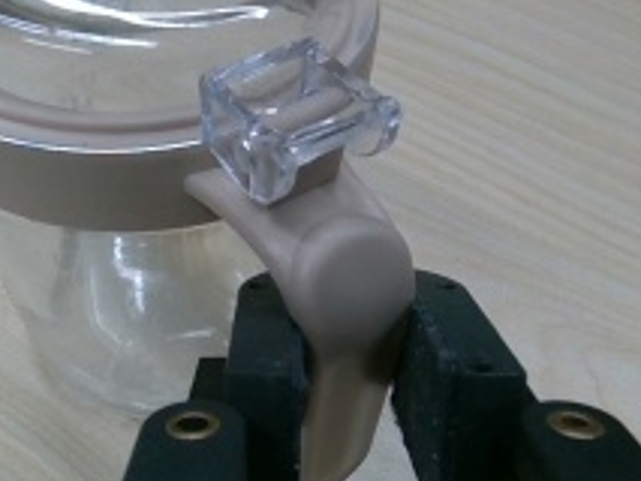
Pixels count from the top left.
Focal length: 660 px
viewer distance to pixel 630,311: 0.191 m
nearest to cam (pixel 546,184|pixel 519,389): pixel 519,389
pixel 368,407 distance to camera: 0.095 m
